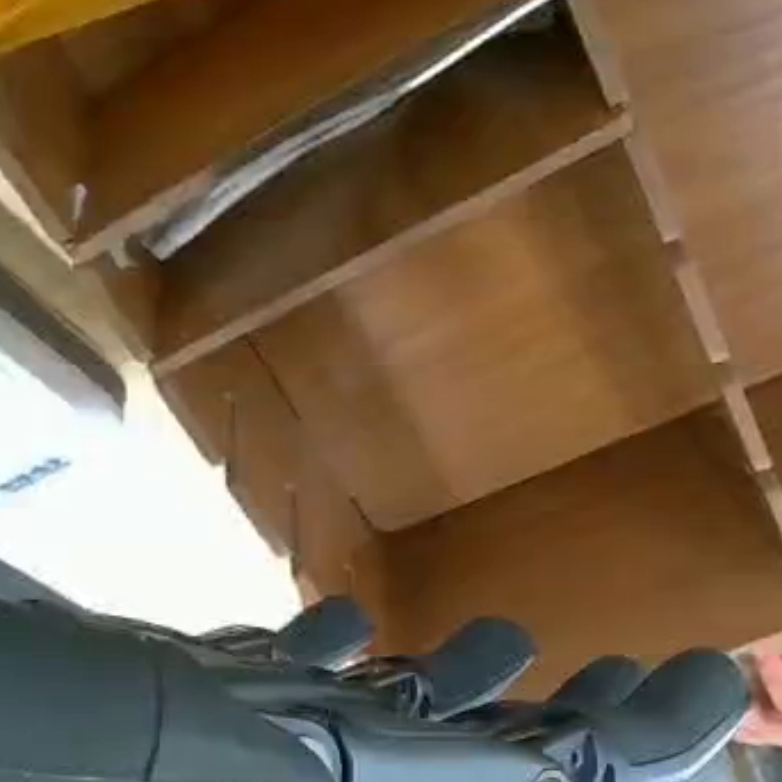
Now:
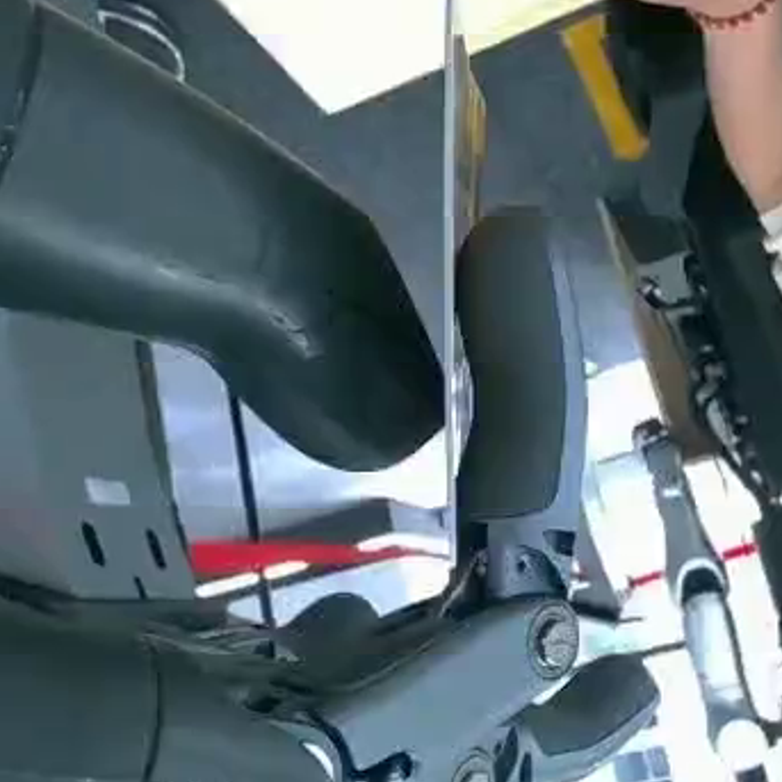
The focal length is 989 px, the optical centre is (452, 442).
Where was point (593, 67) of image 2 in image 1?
hidden
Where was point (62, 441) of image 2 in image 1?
out of view
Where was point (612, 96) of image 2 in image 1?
hidden
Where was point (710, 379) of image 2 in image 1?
out of view
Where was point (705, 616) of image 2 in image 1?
out of view
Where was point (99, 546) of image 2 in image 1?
out of view
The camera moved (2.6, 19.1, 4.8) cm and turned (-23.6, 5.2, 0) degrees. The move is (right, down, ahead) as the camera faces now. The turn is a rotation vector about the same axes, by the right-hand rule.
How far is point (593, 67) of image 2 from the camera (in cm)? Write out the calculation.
Same point in image 1: hidden, so can't triangulate
Estimated depth ≈ 198.3 cm
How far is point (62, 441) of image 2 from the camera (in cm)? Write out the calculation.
Same point in image 1: out of view, so can't triangulate
Estimated depth ≈ 105.2 cm
